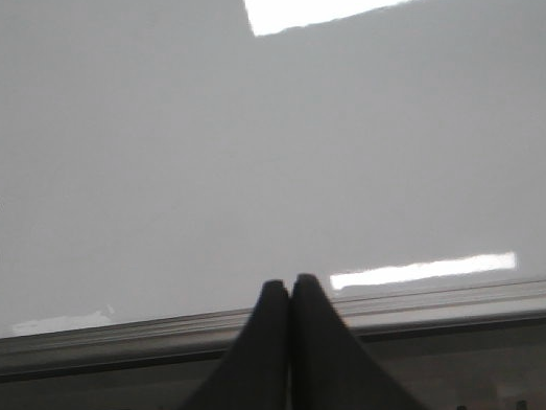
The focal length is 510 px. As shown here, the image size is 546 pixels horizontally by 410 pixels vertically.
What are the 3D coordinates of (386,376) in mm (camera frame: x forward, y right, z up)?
(77, 17, -25)

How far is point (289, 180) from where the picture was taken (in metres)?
0.31

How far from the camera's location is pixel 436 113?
11.85 inches

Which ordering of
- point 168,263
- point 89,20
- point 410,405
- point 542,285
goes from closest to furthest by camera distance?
1. point 410,405
2. point 542,285
3. point 168,263
4. point 89,20

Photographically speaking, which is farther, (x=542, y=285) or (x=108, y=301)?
(x=108, y=301)

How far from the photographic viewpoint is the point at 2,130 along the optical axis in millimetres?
359

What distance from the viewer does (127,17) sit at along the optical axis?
35.2 centimetres

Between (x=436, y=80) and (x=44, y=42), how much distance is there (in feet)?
0.88

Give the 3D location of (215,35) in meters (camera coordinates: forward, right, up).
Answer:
(0.337, -0.038, 0.113)

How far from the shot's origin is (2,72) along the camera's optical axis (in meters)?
0.37

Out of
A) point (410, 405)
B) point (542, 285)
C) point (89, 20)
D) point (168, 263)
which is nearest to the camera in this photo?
point (410, 405)

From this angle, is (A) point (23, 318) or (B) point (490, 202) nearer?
(B) point (490, 202)

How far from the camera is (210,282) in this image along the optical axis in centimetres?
31.4

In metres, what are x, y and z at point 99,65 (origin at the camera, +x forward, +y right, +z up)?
(0.351, -0.118, 0.095)

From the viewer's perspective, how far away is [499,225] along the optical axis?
286 mm

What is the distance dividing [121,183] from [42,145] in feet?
0.21

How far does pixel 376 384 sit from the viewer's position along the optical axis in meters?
0.07

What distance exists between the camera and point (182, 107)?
0.33m

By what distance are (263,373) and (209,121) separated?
266mm

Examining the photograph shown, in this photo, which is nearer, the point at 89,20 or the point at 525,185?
the point at 525,185

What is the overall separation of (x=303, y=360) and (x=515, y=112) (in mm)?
261

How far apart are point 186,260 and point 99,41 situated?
16.5cm

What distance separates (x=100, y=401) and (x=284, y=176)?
0.672ft
